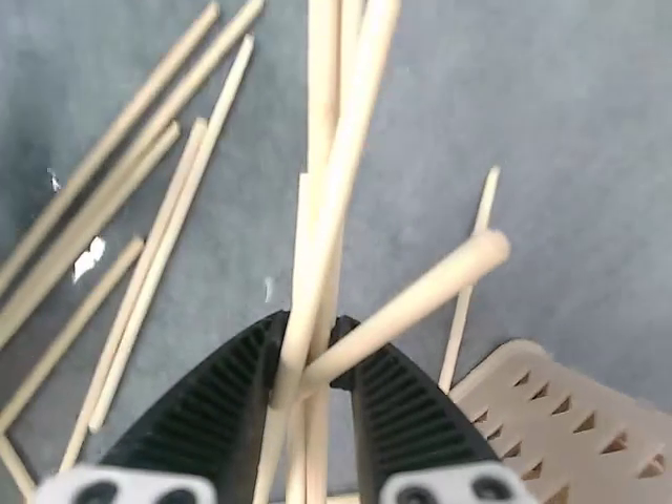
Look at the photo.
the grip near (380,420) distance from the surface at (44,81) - 8 inches
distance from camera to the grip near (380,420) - 4 inches
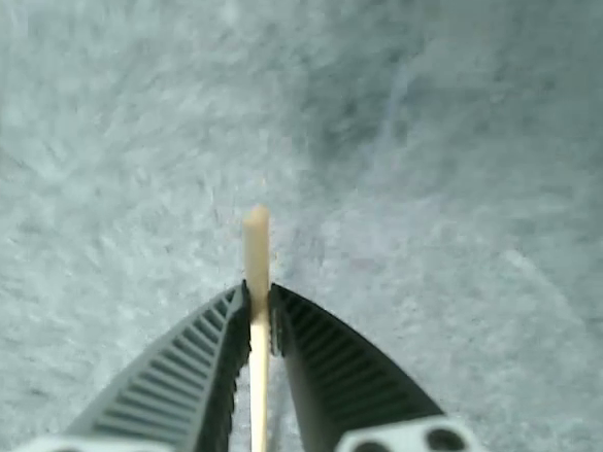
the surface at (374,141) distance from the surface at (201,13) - 3 inches
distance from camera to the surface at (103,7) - 6 inches
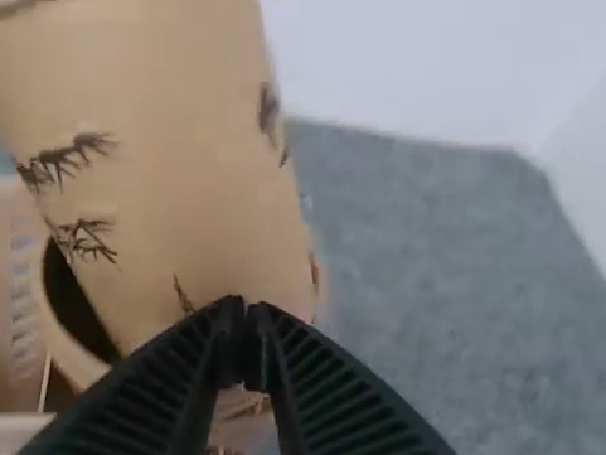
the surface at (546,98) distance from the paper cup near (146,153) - 21 inches
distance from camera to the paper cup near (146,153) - 5 inches
